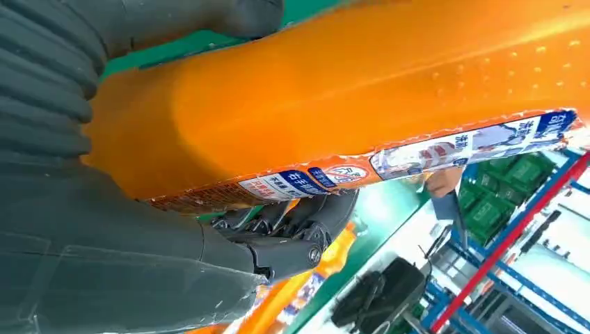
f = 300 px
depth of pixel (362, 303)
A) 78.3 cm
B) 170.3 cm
A) 78.3 cm
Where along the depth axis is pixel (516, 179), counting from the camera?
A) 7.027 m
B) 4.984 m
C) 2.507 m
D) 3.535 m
C) 2.507 m
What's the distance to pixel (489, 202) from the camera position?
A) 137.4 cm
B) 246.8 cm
B) 246.8 cm
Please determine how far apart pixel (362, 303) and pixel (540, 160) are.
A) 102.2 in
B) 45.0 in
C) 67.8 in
A) 102.2 in
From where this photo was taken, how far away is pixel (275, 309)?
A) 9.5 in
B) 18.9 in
B) 18.9 in
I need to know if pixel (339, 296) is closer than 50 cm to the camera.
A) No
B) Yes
A) No
